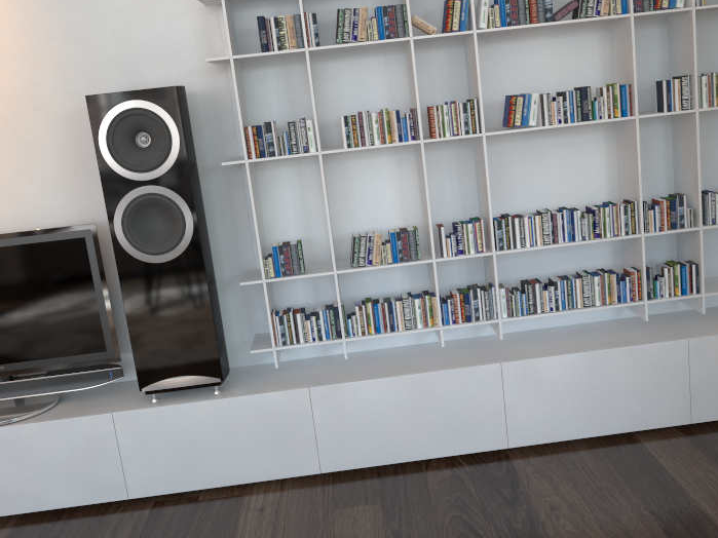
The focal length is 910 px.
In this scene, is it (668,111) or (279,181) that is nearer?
(668,111)

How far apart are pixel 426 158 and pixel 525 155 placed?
1.16 ft

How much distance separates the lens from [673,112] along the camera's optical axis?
2985 millimetres

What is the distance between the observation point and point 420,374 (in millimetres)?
2991

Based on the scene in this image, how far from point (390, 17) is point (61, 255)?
1323 millimetres

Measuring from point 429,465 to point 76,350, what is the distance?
4.11ft

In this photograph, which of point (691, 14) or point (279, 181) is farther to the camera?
point (279, 181)

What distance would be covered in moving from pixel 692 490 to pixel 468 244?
3.48ft

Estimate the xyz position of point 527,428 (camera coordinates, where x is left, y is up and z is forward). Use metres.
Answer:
(-0.57, -0.54, 3.04)

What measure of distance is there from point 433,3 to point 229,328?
1.34 metres

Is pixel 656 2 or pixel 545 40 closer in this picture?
pixel 656 2

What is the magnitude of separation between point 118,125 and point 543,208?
1.48 meters

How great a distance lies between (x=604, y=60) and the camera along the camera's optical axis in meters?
3.17

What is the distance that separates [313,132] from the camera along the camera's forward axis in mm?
2987

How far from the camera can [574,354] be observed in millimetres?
2995

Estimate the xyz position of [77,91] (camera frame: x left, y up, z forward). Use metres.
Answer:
(0.94, 0.59, 3.14)

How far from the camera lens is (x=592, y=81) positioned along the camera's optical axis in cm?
318

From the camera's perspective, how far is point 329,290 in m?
3.29

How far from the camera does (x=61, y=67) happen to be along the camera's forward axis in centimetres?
313

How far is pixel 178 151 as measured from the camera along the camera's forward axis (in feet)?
9.41

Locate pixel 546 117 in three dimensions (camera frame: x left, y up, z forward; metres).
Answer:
(-0.62, 0.50, 2.99)
